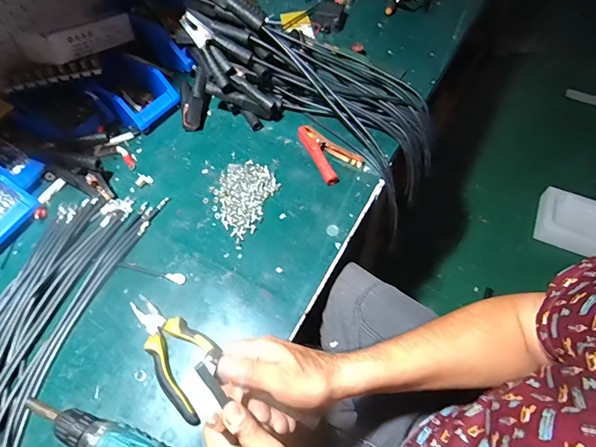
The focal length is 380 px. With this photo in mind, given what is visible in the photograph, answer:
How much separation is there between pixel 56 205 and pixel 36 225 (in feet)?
0.16

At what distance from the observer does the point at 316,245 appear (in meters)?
0.64

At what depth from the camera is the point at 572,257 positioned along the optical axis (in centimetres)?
146.9

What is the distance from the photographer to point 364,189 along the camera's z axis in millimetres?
699

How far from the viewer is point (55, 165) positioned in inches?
27.57

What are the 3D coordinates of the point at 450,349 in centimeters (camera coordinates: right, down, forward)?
(15.9, 13.2, 39.7)

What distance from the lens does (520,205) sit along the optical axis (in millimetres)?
1545

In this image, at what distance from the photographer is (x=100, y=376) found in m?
0.54

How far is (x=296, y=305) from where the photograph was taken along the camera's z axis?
1.921ft

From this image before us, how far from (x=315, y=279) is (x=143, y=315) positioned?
0.886ft

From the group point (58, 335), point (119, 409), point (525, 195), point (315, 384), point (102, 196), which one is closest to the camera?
point (315, 384)

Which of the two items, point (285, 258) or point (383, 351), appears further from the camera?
point (285, 258)

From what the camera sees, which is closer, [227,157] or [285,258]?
[285,258]

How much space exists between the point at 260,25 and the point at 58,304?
0.60 meters

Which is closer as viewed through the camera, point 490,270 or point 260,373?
point 260,373

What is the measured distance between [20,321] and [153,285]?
0.20 metres

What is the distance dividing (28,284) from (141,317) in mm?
197

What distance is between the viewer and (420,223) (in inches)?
55.81

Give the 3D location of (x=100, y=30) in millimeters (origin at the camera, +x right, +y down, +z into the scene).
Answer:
(-392, -385, 751)

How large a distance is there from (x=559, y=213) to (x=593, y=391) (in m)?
1.52

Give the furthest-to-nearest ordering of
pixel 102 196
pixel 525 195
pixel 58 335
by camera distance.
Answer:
pixel 525 195
pixel 102 196
pixel 58 335

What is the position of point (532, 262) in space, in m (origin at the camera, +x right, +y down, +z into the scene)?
(0.842, 0.139, 1.370)

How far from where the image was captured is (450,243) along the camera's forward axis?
4.656ft
